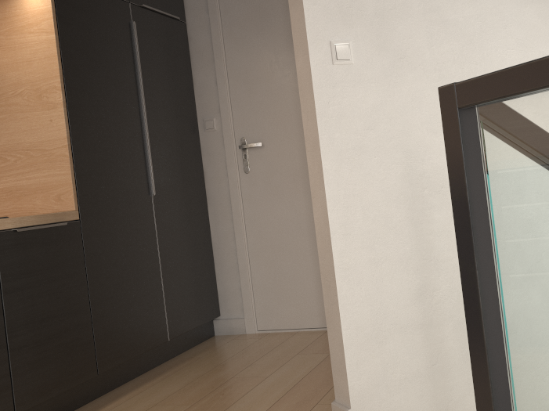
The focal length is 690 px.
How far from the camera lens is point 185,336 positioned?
3.94 meters

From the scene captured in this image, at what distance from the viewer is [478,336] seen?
4.33 feet

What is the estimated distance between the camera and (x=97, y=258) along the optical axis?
10.5 ft

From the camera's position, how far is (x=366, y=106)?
2.34 meters

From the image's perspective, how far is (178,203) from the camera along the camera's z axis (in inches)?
154

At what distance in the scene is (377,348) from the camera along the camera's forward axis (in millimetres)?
2332

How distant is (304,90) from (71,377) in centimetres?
159

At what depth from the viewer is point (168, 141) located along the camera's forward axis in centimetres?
388

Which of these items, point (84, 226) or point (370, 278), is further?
point (84, 226)

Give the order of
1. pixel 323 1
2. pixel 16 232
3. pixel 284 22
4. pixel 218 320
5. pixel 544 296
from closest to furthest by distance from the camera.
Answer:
pixel 544 296
pixel 323 1
pixel 16 232
pixel 284 22
pixel 218 320

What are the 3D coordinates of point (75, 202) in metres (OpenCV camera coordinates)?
(-0.87, -0.02, 3.11)

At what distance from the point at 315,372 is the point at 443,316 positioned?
2.93ft

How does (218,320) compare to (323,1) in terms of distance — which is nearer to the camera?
(323,1)

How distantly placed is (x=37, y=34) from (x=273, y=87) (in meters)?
1.38

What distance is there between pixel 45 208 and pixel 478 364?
2.33m

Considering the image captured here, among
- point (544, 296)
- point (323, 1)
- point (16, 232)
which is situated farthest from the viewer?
point (16, 232)

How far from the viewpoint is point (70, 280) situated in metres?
3.02

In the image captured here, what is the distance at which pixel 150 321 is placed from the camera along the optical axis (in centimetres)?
355

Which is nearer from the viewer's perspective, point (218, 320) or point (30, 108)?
point (30, 108)

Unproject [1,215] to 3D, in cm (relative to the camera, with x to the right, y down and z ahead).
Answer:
(-125, 4, 325)

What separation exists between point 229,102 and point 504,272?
3048 mm

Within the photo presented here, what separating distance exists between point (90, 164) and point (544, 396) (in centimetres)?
246

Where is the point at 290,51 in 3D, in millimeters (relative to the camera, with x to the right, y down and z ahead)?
(95, -888, 3967)
